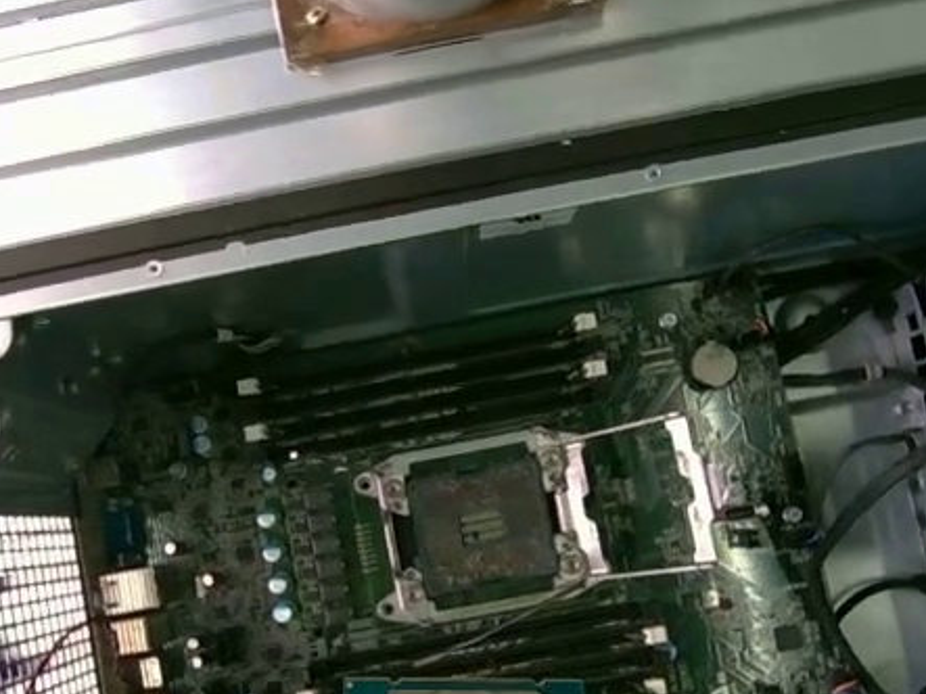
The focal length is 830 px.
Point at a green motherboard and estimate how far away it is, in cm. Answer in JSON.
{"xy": [554, 490], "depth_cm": 36.1}
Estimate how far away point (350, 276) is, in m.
0.290
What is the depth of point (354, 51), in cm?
39.5
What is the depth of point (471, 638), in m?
0.359
